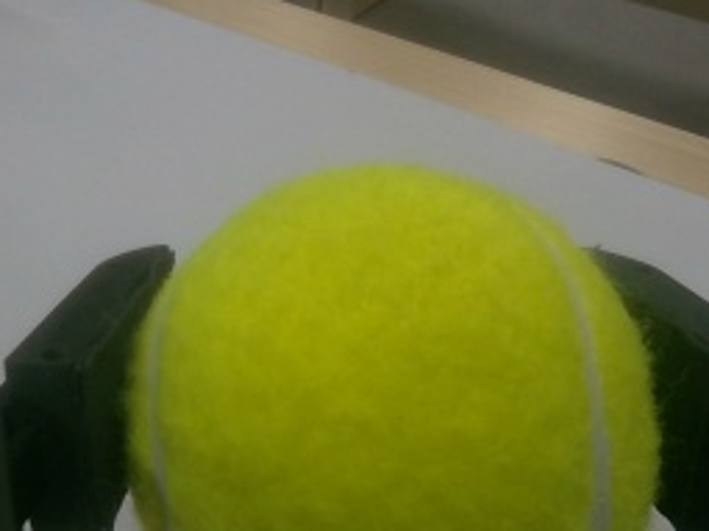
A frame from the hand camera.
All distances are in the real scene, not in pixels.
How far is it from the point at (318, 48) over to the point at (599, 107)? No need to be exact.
18 centimeters
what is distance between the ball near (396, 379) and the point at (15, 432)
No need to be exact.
4 centimeters
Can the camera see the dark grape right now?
nope
